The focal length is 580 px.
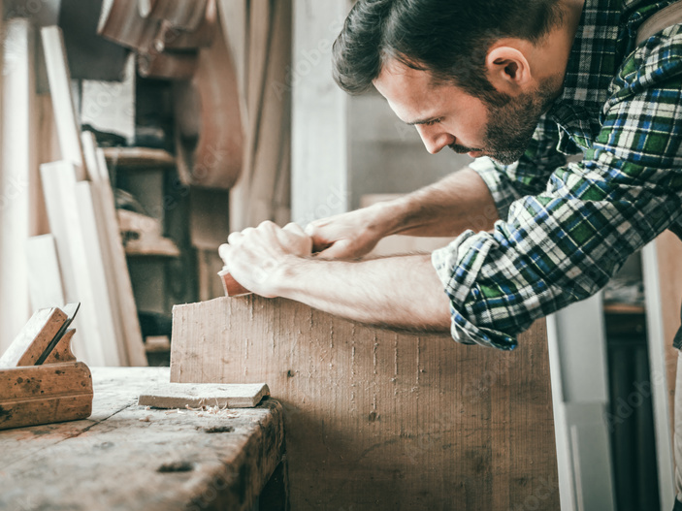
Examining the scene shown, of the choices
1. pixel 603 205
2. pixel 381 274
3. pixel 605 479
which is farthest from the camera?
pixel 605 479

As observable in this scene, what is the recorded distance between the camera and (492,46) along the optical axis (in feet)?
3.19

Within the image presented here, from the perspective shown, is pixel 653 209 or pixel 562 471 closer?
pixel 653 209

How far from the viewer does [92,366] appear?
1.89m

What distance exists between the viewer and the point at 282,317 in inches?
42.2

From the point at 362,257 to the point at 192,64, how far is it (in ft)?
4.24

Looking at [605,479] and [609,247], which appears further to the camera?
[605,479]

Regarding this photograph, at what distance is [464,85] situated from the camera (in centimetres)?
101

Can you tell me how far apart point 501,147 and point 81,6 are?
176cm

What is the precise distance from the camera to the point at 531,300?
0.84 m

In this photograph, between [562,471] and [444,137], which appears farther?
[562,471]

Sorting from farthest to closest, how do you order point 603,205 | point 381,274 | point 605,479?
point 605,479
point 381,274
point 603,205

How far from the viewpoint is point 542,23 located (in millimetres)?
992

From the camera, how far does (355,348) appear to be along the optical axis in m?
1.05

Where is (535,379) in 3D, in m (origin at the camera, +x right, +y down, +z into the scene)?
(0.36, 0.23, 1.04)

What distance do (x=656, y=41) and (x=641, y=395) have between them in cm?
161

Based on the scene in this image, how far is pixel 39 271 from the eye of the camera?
197 cm

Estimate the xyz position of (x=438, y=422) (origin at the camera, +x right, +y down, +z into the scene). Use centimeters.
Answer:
(18, 30, 104)

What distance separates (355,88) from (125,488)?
2.67 feet

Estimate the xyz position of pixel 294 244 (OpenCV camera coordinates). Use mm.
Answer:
(-91, -22, 1153)

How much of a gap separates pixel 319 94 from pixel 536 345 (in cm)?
140

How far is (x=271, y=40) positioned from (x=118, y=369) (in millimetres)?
1396

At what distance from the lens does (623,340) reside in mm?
2112
